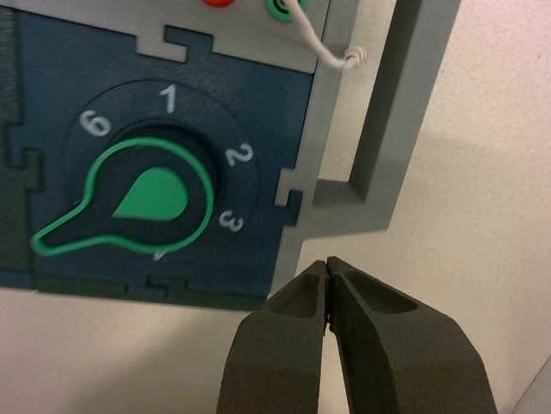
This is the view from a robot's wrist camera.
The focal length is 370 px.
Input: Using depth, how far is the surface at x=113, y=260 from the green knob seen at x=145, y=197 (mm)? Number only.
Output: 41
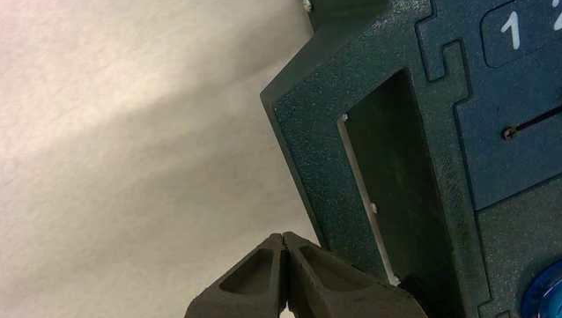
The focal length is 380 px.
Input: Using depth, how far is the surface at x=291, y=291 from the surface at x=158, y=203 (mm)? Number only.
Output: 103
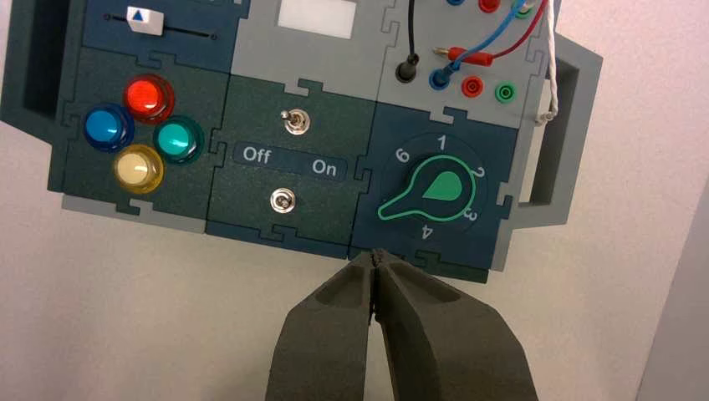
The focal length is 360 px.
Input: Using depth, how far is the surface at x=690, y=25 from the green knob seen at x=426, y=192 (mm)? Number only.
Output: 314
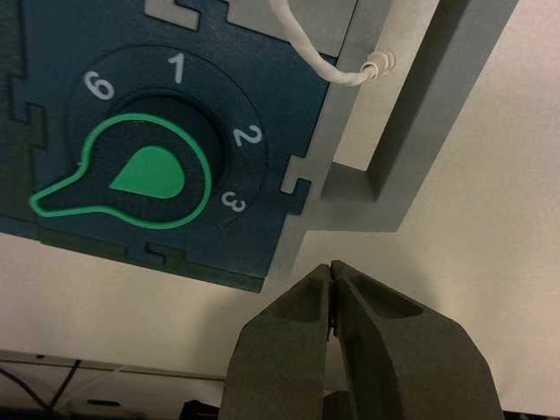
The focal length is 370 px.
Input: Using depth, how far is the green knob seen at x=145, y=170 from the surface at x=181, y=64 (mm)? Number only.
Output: 38
